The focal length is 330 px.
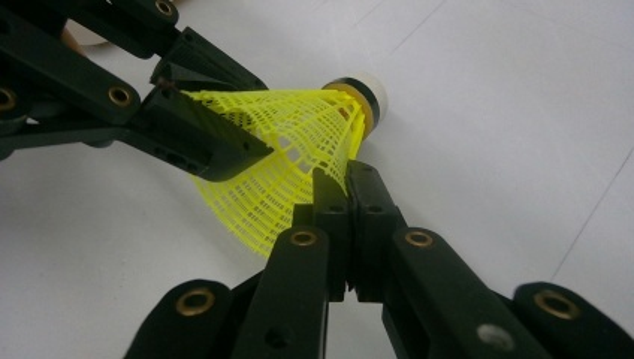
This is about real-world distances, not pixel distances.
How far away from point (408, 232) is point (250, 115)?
2.24 inches

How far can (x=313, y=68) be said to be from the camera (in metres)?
0.18

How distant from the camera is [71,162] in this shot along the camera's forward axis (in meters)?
0.17

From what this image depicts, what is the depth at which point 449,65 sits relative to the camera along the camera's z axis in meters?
0.17

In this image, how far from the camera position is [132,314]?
0.440 ft

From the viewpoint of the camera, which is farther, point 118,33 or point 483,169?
point 483,169

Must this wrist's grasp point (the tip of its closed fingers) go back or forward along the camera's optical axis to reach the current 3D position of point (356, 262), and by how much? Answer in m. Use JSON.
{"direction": "back", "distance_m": 0.033}

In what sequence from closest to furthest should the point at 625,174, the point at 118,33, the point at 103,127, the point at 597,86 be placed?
1. the point at 103,127
2. the point at 118,33
3. the point at 625,174
4. the point at 597,86

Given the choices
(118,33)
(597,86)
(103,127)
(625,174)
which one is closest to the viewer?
(103,127)

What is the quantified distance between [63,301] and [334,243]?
0.443ft

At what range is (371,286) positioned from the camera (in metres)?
0.08

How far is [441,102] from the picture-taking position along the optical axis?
0.17 meters

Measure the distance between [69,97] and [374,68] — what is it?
0.14m

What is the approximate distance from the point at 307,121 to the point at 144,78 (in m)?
0.14

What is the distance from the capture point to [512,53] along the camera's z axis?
17.5 cm

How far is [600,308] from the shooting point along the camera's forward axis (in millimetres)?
118

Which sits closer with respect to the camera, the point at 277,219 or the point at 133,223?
the point at 277,219

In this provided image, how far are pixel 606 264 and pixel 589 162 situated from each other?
45mm

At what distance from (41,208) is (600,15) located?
1.032 ft

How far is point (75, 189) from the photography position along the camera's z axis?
6.49 inches

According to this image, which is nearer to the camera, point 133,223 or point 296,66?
point 133,223

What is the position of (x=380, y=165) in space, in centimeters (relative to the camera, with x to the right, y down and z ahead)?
(3.0, -0.7, 15.3)

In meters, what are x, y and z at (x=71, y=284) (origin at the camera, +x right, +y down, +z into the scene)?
(-0.109, 0.047, 0.143)

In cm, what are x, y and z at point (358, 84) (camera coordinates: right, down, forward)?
(1.7, -3.8, 13.1)

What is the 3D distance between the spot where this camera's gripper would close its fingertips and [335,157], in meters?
0.02

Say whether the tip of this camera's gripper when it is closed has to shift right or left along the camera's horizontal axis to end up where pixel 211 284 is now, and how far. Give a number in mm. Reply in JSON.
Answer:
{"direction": "left", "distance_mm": 28}

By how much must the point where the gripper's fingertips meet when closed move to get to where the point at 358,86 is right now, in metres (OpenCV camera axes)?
(0.008, -0.044, 0.018)
